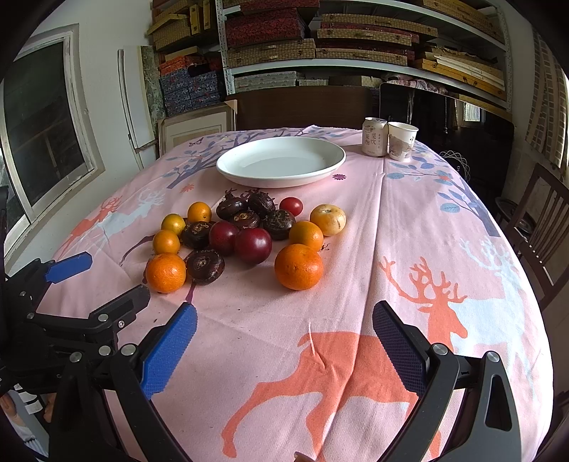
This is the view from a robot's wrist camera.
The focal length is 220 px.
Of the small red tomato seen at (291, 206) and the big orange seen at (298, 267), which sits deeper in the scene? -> Probably the small red tomato.
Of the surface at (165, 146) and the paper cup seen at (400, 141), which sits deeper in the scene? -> Probably the surface at (165, 146).
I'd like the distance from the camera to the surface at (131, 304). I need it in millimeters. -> The surface at (131, 304) sits about 113 mm away.
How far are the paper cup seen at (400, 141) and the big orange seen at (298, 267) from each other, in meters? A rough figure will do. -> My estimate is 0.41 m.
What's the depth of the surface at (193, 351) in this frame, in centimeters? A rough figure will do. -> It's 16 cm away.
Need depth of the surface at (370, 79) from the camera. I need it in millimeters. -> It's 971 mm away.
